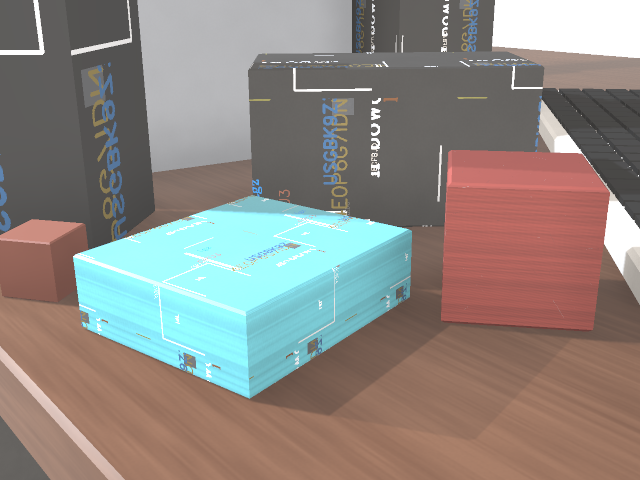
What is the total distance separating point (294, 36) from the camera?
1.540 ft

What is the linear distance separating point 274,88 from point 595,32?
2857 millimetres

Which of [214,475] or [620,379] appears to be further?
[620,379]

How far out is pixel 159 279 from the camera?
222 mm

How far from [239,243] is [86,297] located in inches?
2.06

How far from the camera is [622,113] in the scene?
1.725 ft

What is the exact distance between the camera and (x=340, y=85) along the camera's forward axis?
0.326 metres

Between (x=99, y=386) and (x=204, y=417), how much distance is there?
3.6 centimetres

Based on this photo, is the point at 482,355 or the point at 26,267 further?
the point at 26,267

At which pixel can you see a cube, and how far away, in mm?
(41, 259), 266 mm

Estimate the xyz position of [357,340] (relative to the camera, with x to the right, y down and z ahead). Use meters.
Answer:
(0.012, 0.032, 0.242)

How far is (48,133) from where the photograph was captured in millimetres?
296

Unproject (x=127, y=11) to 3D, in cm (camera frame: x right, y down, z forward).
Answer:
(-8.5, -10.0, 33.1)

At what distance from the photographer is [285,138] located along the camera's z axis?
334 millimetres

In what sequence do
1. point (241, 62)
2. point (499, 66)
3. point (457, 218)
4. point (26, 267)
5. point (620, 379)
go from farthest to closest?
point (241, 62)
point (499, 66)
point (26, 267)
point (457, 218)
point (620, 379)

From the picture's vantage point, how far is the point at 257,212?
28.3 cm

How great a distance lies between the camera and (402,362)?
228 millimetres

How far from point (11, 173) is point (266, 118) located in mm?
108
